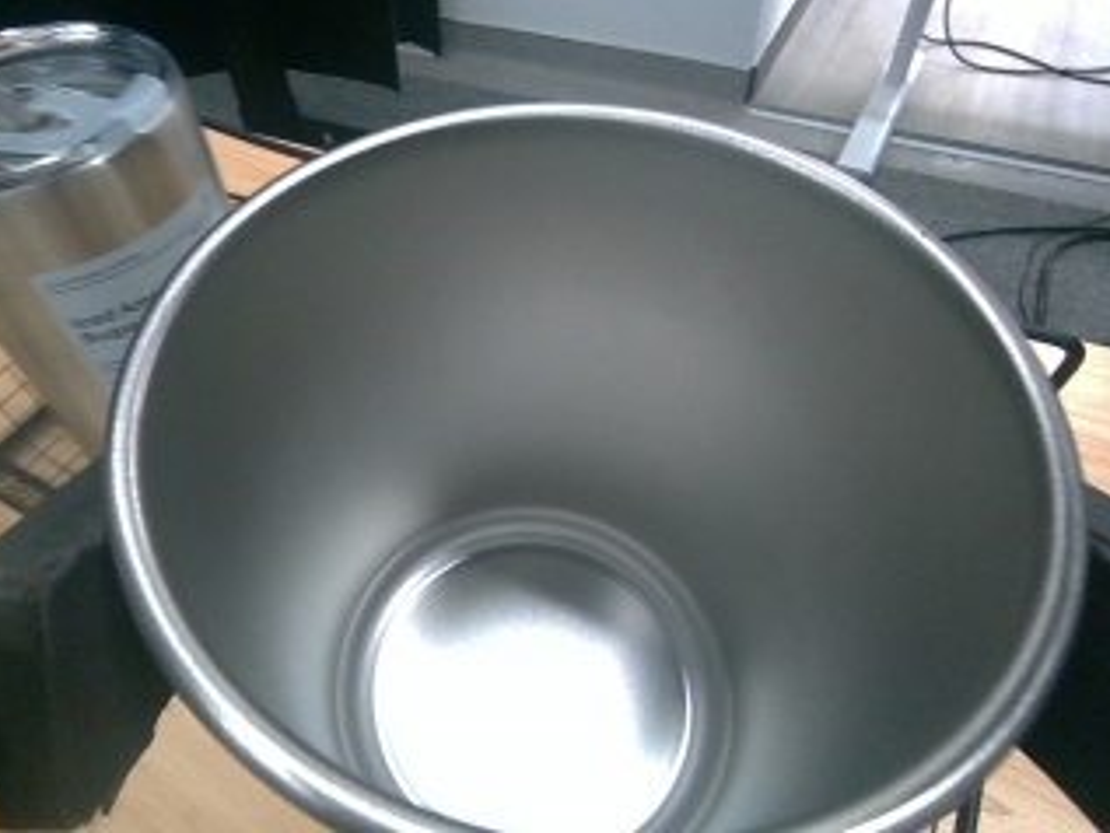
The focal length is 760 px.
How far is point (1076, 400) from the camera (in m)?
0.319
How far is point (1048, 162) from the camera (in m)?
1.457
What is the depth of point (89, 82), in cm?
21.2
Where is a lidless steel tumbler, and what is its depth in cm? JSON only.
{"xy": [590, 516], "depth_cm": 12.1}
